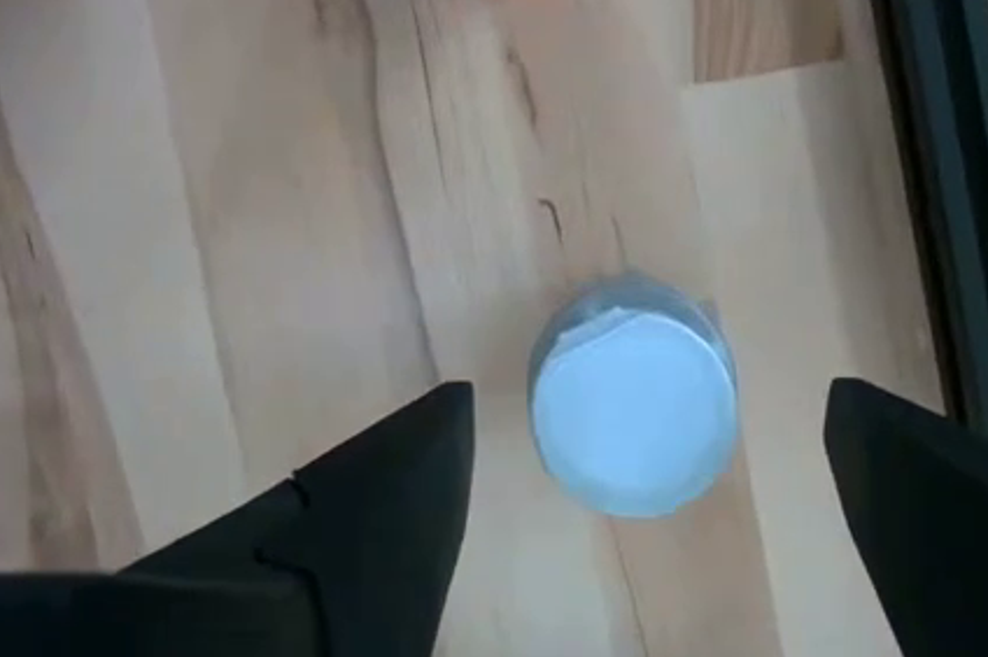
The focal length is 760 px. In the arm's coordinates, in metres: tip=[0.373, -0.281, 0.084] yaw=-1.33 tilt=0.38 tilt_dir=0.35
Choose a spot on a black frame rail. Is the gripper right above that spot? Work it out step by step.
Black frame rail: at (951, 180)
Where the gripper would land: (670, 417)
Error right in the image: about 0.069 m
Error up in the image: about 0.045 m
Image right, in the arm's axes = (cos(yaw), sin(yaw)) = (cos(-1.33), sin(-1.33)) = (0.238, -0.971)
Image up, in the arm's axes = (-sin(yaw), cos(yaw)) = (0.971, 0.238)
Move = error right * image right + error up * image up = 0.069 * (0.238, -0.971) + 0.045 * (0.971, 0.238) = (0.060, -0.056) m
Goal = tip + move = (0.373, -0.281) + (0.060, -0.056) = (0.433, -0.337) m
Length of the move = sqrt(0.060^2 + (-0.056)^2) = 0.082 m
Lined up (within 0.02 m)? 0.082 >= 0.02, so no
